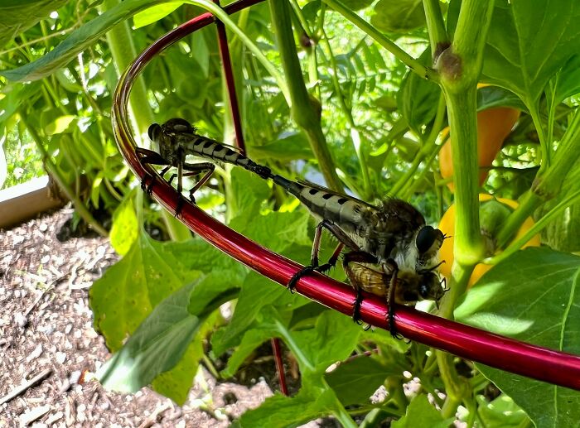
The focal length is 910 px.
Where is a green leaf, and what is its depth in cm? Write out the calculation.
Position in the image: (152, 281)
Edges: (93, 311), (219, 252)
Span in the image = √((219 - 93)² + (311 - 252)²) = 139 px
True span ≈ 4.9 cm
Depth = focal length × true span / span in the image = 910 × 4.9 / 139 = 32.1 cm
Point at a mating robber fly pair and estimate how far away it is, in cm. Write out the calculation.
Position in the image: (350, 220)
Edges: (149, 131), (445, 290)
Span in the image = √((445 - 149)² + (290 - 131)²) = 336 px
True span ≈ 5.5 cm
Depth = focal length × true span / span in the image = 910 × 5.5 / 336 = 14.9 cm
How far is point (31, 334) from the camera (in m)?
0.419
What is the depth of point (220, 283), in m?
0.231
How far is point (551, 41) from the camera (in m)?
0.172
